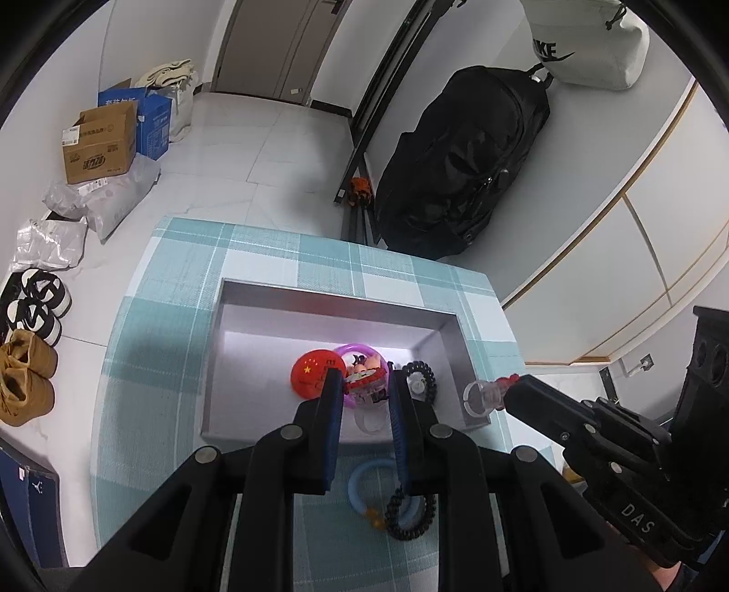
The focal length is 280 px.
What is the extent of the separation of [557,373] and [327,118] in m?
2.25

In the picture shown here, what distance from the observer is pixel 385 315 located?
21.3cm

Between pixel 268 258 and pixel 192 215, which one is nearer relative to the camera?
pixel 268 258

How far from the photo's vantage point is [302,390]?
0.635 ft

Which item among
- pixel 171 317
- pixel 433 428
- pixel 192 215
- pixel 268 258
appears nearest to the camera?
pixel 433 428

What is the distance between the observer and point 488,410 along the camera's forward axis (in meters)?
0.13

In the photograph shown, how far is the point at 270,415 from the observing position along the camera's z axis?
18.0 centimetres

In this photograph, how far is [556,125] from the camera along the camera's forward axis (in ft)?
1.08

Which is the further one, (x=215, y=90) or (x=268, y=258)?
(x=215, y=90)

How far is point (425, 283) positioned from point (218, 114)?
6.001ft

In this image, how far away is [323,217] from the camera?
3.372 feet

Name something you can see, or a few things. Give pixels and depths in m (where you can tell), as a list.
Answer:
- red round badge [312,369]: 0.202 m
- purple bracelet [360,349]
- black coil tie [413,517]
- grey open box [328,300]: 0.190 m
- black backpack [460,160]: 0.390 m
- blue ring [360,483]

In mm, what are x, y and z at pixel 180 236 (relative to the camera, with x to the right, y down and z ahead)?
(-184, -75, 231)

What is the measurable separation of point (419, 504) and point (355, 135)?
78.97 inches

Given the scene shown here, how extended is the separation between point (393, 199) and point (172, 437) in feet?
1.78

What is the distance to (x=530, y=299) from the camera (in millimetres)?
475

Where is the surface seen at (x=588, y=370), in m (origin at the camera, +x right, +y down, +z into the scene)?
(1.294, 0.344, 1.204)

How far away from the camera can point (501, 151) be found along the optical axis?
0.35 meters
